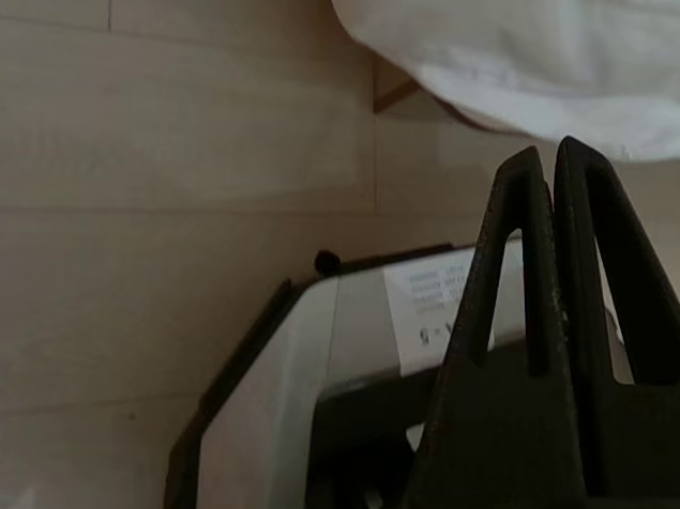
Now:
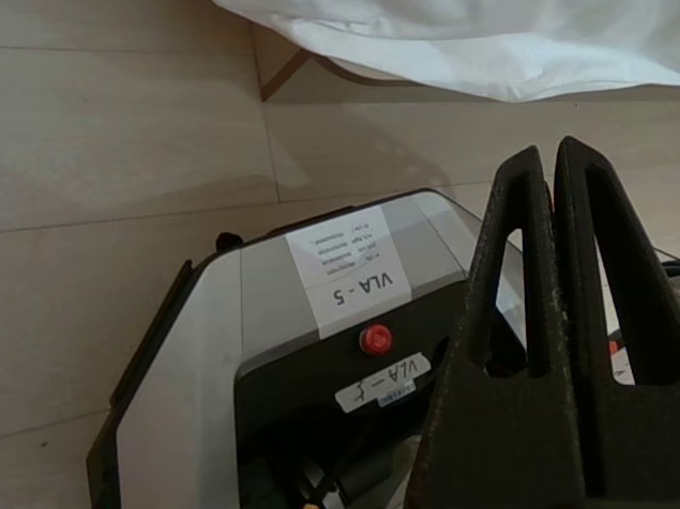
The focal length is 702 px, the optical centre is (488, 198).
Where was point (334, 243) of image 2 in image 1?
[428, 282]
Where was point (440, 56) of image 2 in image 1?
[560, 111]
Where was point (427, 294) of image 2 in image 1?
[508, 344]
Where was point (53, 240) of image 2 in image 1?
[165, 224]
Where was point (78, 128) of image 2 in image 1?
[203, 121]
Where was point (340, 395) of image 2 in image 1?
[410, 432]
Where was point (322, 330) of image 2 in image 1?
[404, 367]
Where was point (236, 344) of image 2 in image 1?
[322, 366]
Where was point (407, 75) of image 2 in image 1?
[524, 127]
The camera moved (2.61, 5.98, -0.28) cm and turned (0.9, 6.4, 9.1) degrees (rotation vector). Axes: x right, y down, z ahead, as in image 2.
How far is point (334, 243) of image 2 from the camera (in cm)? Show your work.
Same point in image 1: (428, 282)
Lens distortion: small
With the camera's turn undone = (428, 282) rotated by (-0.9, -6.4, -9.1) degrees = (363, 309)
Disparity in y = 309 − 243 = 66 px
Pixels from centre = 309 − 198 = 111 px
Depth = (focal length × move down − pixels from centre × move ahead) ÷ disparity = (702 × 5.98 − 111 × (-0.28)) ÷ 66 = (4197.96 − (-31.08)) ÷ 66 = 4229.04 ÷ 66 = 64.1 cm
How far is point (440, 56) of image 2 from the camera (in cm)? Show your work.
Same point in image 1: (560, 111)
Lens distortion: small
With the camera's turn undone = (560, 111) rotated by (-0.9, -6.4, -9.1) degrees = (468, 118)
Disparity in y = 118 − 56 = 62 px
Pixels from centre = 118 − 198 = -80 px
Depth = (focal length × move down − pixels from centre × move ahead) ÷ disparity = (702 × 5.98 − (-80) × (-0.28)) ÷ 62 = (4197.96 − 22.4) ÷ 62 = 4175.56 ÷ 62 = 67.3 cm
